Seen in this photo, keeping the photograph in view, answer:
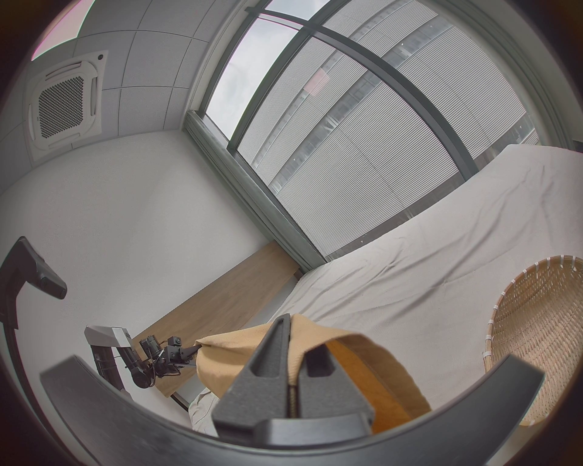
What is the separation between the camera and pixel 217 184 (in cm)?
163.0

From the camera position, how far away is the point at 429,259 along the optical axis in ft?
1.512

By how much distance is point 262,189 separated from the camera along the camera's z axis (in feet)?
5.106

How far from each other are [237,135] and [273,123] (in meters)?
0.492

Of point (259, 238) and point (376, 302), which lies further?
point (259, 238)

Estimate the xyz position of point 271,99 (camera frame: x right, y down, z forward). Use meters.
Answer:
(-0.178, -1.249, 1.184)

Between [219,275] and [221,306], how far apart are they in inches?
10.67

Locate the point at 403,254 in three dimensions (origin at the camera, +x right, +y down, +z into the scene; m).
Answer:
(0.519, 0.096, 0.628)

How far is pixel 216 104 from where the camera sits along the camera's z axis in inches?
61.43

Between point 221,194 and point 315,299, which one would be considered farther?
point 221,194

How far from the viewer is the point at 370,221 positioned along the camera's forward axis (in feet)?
3.803

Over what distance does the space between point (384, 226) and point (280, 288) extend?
1008 mm

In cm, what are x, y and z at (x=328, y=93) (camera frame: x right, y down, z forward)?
(28.6, -106.6, 93.4)

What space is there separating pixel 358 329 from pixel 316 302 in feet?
1.364

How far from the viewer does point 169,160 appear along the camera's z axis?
1.384 meters

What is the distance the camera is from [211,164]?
1635mm

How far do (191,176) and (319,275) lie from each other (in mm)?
1631

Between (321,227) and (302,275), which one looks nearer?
(321,227)

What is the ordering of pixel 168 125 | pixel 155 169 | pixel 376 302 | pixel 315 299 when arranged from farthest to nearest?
1. pixel 168 125
2. pixel 155 169
3. pixel 315 299
4. pixel 376 302

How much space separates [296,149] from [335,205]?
59.0cm

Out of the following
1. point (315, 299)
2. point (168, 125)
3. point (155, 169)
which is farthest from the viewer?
point (168, 125)

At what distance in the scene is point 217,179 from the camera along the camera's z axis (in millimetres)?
1659

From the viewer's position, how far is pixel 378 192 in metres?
1.049
